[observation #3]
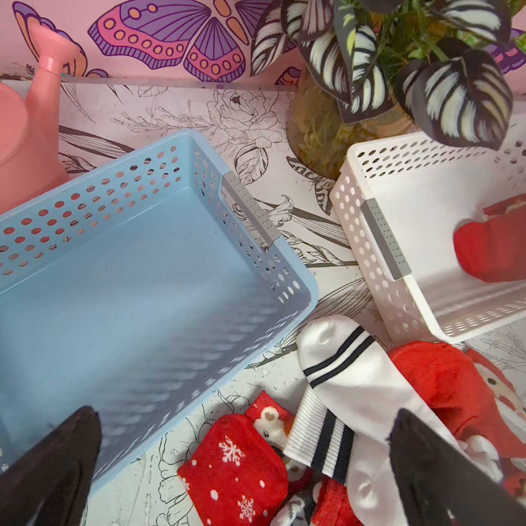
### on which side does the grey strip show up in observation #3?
Right.

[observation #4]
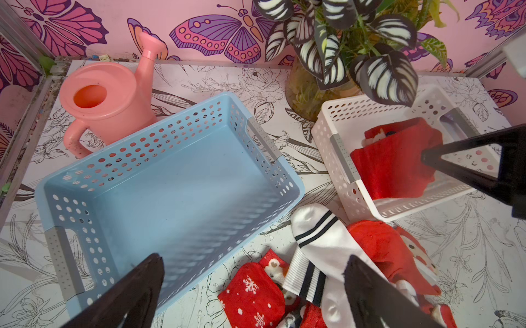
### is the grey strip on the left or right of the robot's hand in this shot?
Left.

